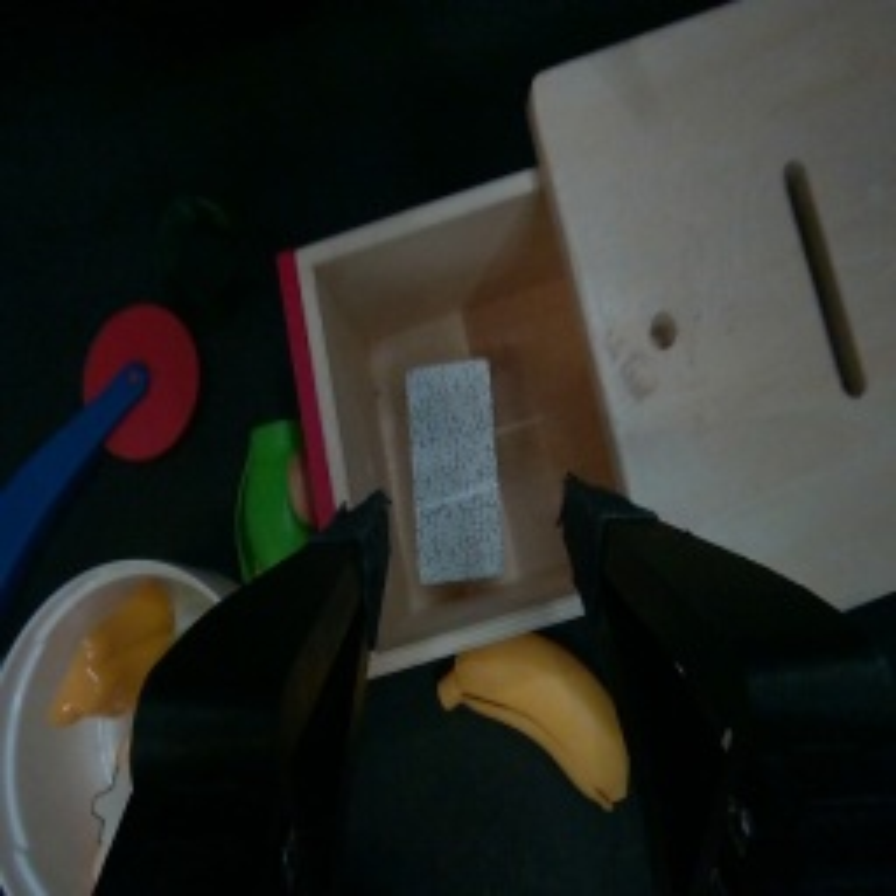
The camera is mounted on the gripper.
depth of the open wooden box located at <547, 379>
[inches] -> 11.0 inches
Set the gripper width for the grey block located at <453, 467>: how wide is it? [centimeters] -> 3.5 centimeters
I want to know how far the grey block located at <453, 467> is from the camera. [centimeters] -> 24.2 centimeters
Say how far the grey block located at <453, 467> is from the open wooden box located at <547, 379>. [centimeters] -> 6.9 centimeters
